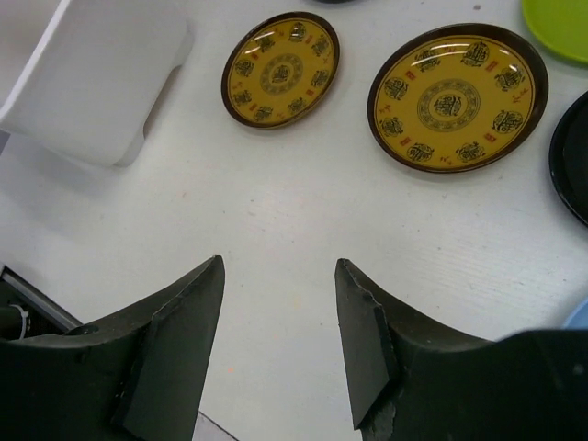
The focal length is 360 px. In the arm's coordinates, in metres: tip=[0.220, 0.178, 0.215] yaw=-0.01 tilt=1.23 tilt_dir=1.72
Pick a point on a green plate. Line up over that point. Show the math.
Green plate: pixel (556, 22)
Spot straight below the gripper: (377, 306)
Gap right in the picture ≈ 0.175 m
Gap up in the picture ≈ 0.235 m
Picture right, in the arm's axes = (cos(yaw), sin(yaw)) = (cos(-0.01), sin(-0.01)) = (1.000, -0.010)
Picture up, in the arm's axes = (-sin(yaw), cos(yaw)) = (0.010, 1.000)
Move = gap right · picture right + gap up · picture up = 0.175 · (1.000, -0.010) + 0.235 · (0.010, 1.000) = (0.177, 0.233) m
Goal = tip + move = (0.220, 0.178) + (0.177, 0.233) = (0.397, 0.411) m
Length of the move = √(0.177² + 0.233²) = 0.293 m
Lined up before the move (within 0.02 m)? 0.293 ≥ 0.02, so no
